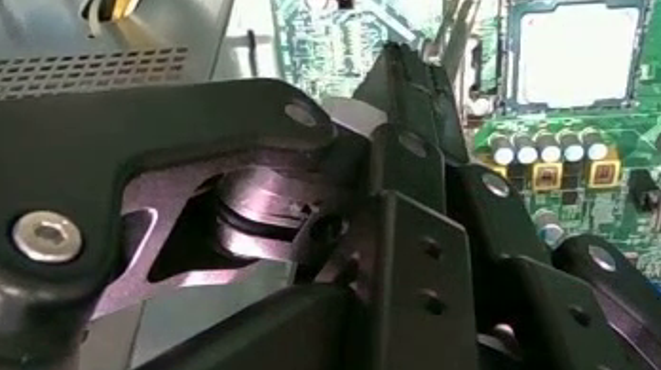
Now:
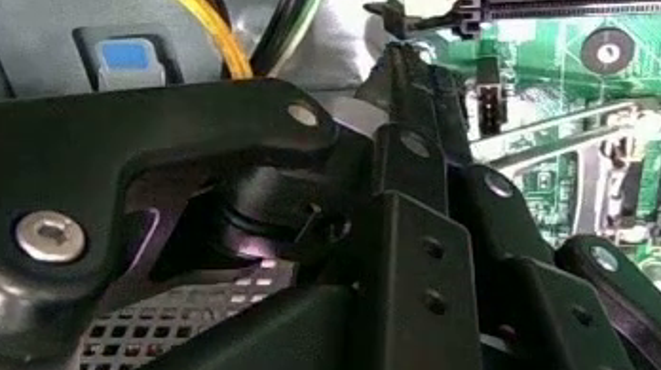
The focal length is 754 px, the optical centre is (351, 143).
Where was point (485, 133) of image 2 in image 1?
[342, 7]
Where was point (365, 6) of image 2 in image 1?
out of view
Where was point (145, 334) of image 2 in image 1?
hidden
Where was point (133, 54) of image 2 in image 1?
out of view
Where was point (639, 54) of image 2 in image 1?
out of view
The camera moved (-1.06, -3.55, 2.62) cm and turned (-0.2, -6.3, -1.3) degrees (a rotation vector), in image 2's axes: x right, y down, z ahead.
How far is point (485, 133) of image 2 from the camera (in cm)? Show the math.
In image 1: (342, 7)
Lens distortion: small
Corrected for the turn = (342, 7) rotated by (0.2, 6.3, 1.3) degrees = (428, 4)
Shift in y = 4 − 133 = -129 px
Pixels from centre = 4 − 143 = -139 px
Depth = (focal length × move down − pixels from centre × move ahead) ÷ shift = (754 × (-3.55) − (-139) × 2.62) ÷ (-129) = (-2676.7 − (-364.18)) ÷ (-129) = -2312.52 ÷ (-129) = 17.9 cm
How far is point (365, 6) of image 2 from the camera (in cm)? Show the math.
In image 1: out of view, so can't triangulate
Depth ≈ 18.1 cm
